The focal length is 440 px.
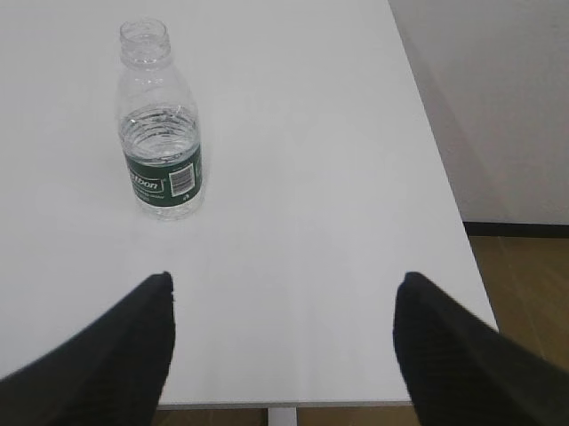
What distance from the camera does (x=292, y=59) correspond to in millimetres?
549

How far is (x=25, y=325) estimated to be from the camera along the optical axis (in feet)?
1.06

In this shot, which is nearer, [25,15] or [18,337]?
[18,337]

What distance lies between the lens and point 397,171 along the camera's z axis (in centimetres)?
45.4

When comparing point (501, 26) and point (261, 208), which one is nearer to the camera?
point (261, 208)

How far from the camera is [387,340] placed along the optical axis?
1.128 ft

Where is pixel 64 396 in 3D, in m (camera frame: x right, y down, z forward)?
(-0.033, 0.030, 0.066)

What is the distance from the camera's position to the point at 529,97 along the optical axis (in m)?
0.88

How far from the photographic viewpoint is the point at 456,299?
1.223ft

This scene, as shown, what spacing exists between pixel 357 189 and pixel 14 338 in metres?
0.31

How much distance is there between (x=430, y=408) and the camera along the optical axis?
0.10 meters

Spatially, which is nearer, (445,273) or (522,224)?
(445,273)

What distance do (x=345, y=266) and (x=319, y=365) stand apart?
8.8 cm

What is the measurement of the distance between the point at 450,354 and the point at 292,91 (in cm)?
45.4

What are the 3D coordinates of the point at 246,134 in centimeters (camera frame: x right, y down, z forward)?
(-4.2, -6.7, 46.3)

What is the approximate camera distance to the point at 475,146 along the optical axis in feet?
3.28

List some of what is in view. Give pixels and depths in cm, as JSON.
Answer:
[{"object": "bottle", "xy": [161, 124], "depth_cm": 30.9}]

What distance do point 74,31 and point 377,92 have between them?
37.4 cm
